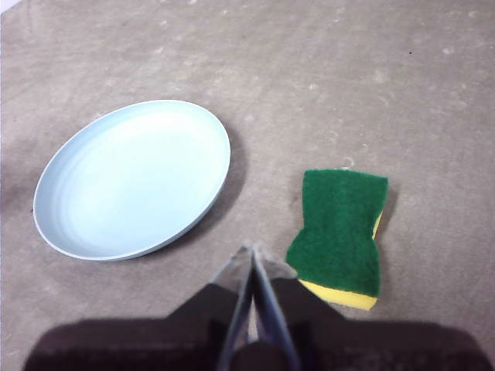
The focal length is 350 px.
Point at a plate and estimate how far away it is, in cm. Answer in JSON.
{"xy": [138, 177], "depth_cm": 36.9}
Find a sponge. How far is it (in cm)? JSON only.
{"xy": [332, 254], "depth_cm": 24.9}
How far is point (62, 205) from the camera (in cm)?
35.8
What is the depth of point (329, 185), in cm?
28.1
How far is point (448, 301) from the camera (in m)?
0.25
